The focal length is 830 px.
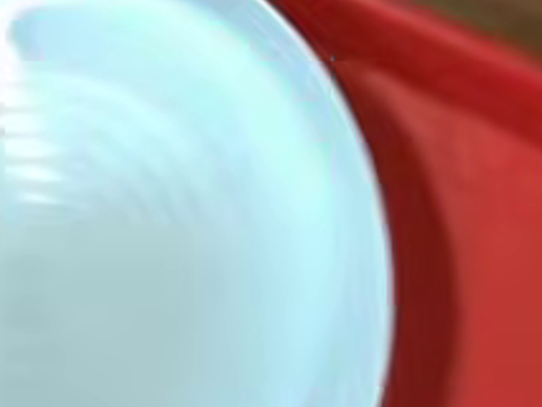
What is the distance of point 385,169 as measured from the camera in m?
0.209

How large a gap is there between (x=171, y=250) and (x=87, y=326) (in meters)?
0.032

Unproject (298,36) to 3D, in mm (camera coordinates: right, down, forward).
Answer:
(7, -41, 204)

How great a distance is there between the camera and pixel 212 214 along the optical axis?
0.212 metres

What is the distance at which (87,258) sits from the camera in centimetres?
22.5

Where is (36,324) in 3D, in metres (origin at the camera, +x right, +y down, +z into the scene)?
(-0.065, 0.034, 0.228)

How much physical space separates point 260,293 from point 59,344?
61 millimetres

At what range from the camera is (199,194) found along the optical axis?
214mm

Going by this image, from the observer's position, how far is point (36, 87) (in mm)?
233

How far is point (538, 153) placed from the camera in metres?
0.198

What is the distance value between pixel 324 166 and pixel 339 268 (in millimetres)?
26

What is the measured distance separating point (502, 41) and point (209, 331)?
10.3cm

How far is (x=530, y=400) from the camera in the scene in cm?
19.1

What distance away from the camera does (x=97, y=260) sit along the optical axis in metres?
0.224

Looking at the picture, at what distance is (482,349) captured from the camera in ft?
0.641

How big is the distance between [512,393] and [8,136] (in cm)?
15.0

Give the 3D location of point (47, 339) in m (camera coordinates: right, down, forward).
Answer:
(-0.062, 0.037, 0.226)
